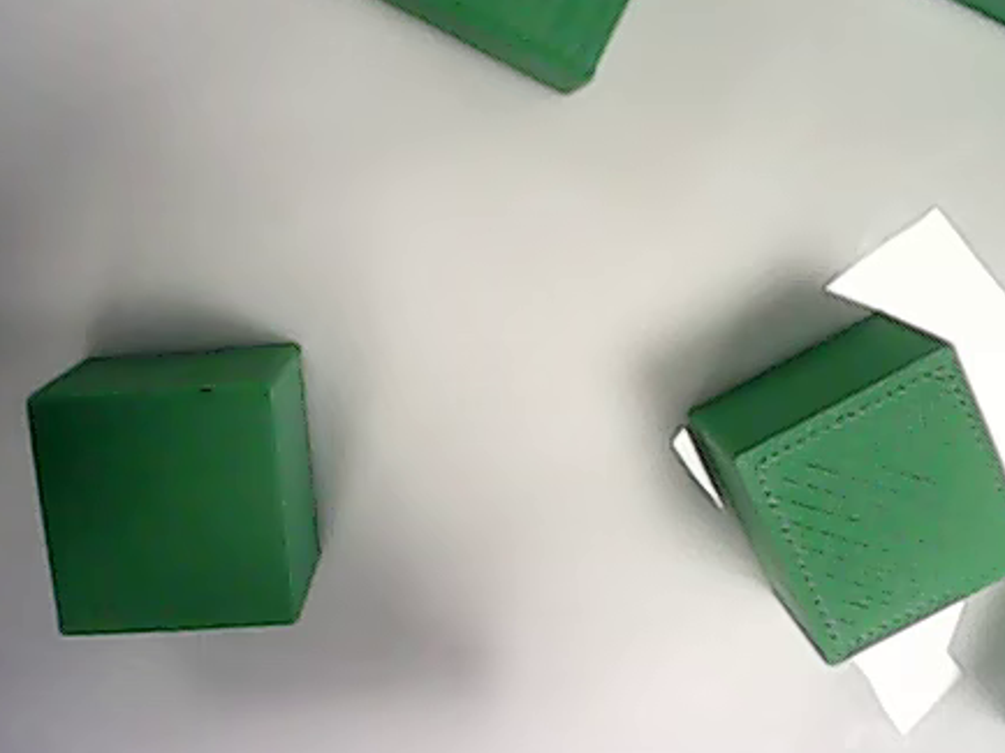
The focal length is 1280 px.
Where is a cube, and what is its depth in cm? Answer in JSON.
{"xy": [172, 457], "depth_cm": 10.4}
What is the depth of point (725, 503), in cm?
12.2
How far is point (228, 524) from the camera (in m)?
0.105
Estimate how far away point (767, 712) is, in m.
0.127
